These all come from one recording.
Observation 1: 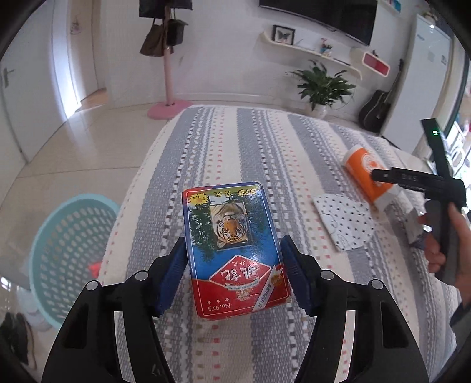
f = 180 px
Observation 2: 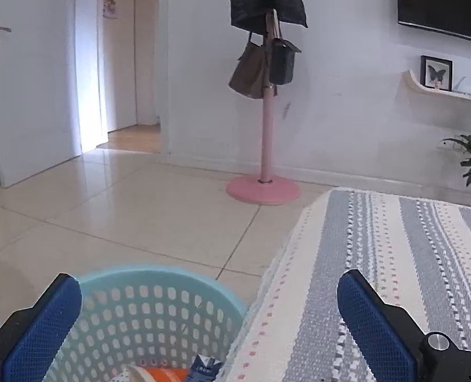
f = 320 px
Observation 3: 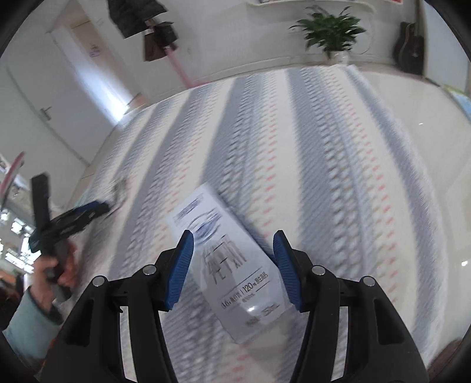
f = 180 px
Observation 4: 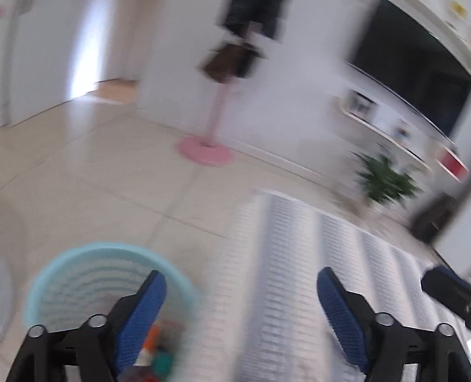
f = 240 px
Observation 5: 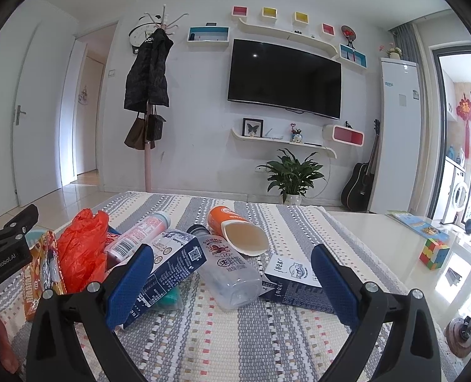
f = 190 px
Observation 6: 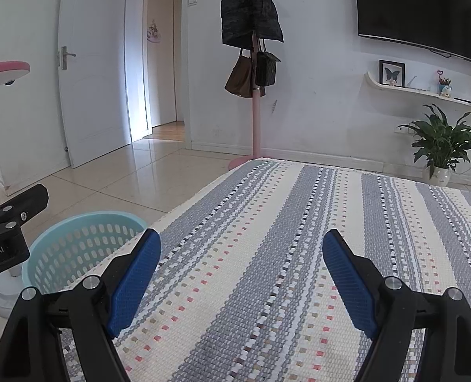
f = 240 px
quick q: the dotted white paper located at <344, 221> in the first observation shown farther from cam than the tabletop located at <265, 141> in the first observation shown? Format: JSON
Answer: {"value": false}
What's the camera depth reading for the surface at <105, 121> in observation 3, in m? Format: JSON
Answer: {"value_m": 1.875}
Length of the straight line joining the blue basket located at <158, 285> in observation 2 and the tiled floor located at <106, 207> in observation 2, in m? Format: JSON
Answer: {"value_m": 1.084}
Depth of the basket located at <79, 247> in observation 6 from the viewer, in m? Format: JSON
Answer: {"value_m": 0.454}
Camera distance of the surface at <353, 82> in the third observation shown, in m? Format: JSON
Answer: {"value_m": 0.255}
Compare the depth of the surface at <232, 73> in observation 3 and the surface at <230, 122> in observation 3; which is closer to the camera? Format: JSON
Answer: {"value": "surface at <230, 122> in observation 3"}
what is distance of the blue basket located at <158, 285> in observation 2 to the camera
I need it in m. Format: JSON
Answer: {"value_m": 0.434}
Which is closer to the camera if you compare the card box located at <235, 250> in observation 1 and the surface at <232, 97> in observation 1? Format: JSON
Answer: {"value": "card box located at <235, 250> in observation 1"}
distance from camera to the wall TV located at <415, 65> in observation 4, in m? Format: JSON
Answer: {"value_m": 1.113}
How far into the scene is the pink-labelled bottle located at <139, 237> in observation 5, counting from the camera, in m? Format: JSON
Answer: {"value_m": 0.242}
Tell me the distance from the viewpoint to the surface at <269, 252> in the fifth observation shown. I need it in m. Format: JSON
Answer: {"value_m": 0.315}
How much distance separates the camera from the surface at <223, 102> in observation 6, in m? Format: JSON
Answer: {"value_m": 1.764}
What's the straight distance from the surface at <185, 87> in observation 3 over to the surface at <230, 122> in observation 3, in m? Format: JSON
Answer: {"value_m": 1.669}
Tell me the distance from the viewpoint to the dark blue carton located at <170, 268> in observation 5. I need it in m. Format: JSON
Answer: {"value_m": 0.178}
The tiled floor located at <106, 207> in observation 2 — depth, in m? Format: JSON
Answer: {"value_m": 1.401}
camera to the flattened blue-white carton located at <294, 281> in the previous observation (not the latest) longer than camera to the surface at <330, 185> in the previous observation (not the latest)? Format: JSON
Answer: {"value": false}
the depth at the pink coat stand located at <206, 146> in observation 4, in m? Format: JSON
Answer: {"value_m": 1.544}
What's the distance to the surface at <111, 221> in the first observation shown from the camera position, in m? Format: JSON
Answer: {"value_m": 0.309}
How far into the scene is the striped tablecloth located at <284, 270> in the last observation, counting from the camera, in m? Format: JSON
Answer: {"value_m": 0.242}
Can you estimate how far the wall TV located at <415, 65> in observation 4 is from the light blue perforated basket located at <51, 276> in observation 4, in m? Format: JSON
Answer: {"value_m": 2.026}
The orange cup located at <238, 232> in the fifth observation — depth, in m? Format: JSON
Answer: {"value_m": 0.288}
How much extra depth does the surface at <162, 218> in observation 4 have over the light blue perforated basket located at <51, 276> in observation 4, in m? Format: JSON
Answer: {"value_m": 0.666}
